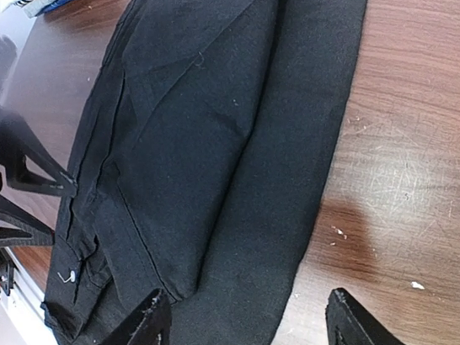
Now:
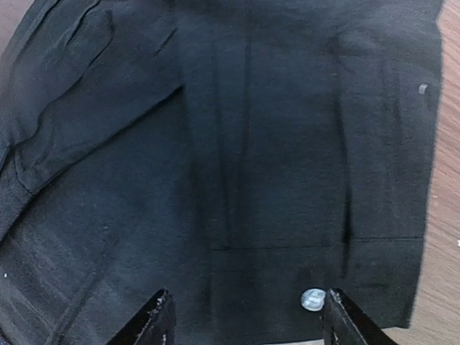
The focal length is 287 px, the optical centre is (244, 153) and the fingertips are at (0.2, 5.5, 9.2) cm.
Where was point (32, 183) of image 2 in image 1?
[100, 282]
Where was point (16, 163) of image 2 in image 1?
[88, 270]
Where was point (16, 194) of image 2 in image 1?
[91, 290]
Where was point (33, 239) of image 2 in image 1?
[108, 315]
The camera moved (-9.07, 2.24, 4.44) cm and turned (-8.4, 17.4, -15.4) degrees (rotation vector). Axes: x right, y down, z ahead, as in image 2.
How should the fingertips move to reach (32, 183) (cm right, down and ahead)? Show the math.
Match in image 1: (100, 282)
Lens distortion: too large to triangulate
Depth ~ 13.3 cm
Right of the camera ~ -12.2 cm
Down from the camera ~ 1.7 cm
From the fingertips = (right, down, depth) - fingertips = (-12.2, 1.7, 13.3) - (0.2, 5.5, 9.2) = (-12.4, -3.8, 4.1) cm
Would closing now pinch that exact spot? no
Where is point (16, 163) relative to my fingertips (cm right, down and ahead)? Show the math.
Match in image 1: (88, 270)
Lens distortion: noticeable, but triangulation still works here
With the camera's turn undone = (88, 270) rotated by (8.4, -17.4, 15.4) degrees = (-69, 180)
Disparity in x = -69 - 16 = -85 px
Pixels from centre = -69 - 244 = -313 px
Depth = (focal length * move right - pixels from centre * move ahead) / disparity = (287 * (-9.07) - (-313) * 4.44) / (-85) = (-2603.09 - (-1389.72)) / (-85) = -1213.37 / (-85) = 14.3 cm
Right of the camera ~ -14.6 cm
Down from the camera ~ 0.6 cm
From the fingertips = (right, down, depth) - fingertips = (-14.6, 0.6, 14.3) - (0.2, 5.5, 9.2) = (-14.8, -4.9, 5.1) cm
Would closing now pinch that exact spot? no
